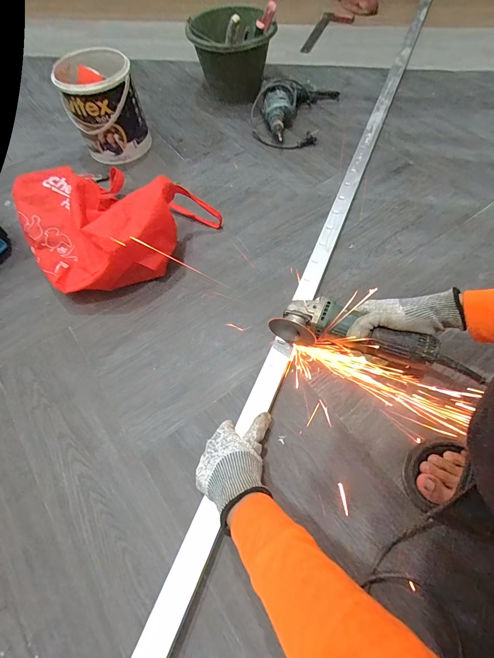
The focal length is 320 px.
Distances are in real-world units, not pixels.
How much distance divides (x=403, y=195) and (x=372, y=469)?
2.150 feet

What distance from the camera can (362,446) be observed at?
522 millimetres

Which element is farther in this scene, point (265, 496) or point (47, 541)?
point (47, 541)

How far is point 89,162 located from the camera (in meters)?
0.900

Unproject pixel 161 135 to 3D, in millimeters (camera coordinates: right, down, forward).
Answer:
(-251, -571, 939)

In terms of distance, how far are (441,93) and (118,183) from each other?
1.005 metres

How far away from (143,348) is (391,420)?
467mm

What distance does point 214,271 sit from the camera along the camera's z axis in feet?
2.295

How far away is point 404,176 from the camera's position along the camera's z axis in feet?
2.700

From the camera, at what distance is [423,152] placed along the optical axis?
2.841 feet

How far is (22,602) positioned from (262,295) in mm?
605

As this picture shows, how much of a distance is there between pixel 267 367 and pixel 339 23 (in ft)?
4.636

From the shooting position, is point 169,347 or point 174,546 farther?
point 169,347

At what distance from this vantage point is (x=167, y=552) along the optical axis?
0.468 metres

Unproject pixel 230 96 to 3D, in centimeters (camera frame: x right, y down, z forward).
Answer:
(-5.1, -72.4, 99.0)

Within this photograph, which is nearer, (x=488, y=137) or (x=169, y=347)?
(x=169, y=347)

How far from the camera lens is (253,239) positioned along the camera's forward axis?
74.1cm

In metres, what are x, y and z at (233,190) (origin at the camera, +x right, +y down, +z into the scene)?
(-0.035, -0.356, 0.819)

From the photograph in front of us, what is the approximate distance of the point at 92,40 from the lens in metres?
1.141

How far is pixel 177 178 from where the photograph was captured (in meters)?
0.844

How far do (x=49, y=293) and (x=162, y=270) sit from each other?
0.246 meters

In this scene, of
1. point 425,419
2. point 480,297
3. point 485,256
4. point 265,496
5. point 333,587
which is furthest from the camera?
point 485,256

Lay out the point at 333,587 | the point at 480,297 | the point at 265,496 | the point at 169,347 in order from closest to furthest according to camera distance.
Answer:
the point at 333,587
the point at 265,496
the point at 480,297
the point at 169,347
